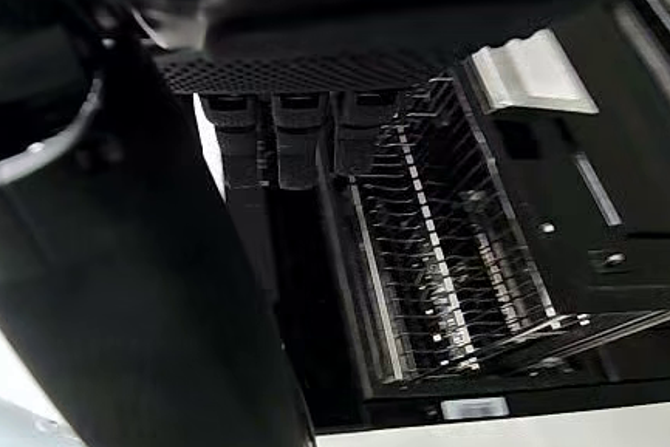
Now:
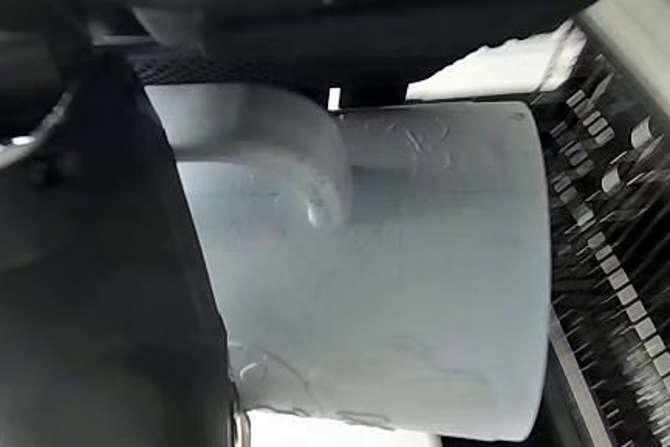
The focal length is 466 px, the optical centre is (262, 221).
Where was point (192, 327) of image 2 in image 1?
on the gripper
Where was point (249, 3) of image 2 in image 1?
on the gripper
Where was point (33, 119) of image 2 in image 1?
on the gripper
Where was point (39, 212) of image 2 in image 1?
on the gripper
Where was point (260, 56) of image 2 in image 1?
on the gripper
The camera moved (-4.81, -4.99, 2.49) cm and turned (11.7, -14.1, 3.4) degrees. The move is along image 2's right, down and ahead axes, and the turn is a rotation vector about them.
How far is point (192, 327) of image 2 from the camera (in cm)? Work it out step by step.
Match in image 1: it moves with the camera, so can't triangulate
Depth by eye ~ 6.2 cm
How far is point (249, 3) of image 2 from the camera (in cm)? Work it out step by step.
Match in image 1: it moves with the camera, so can't triangulate
Depth by eye ~ 4.9 cm
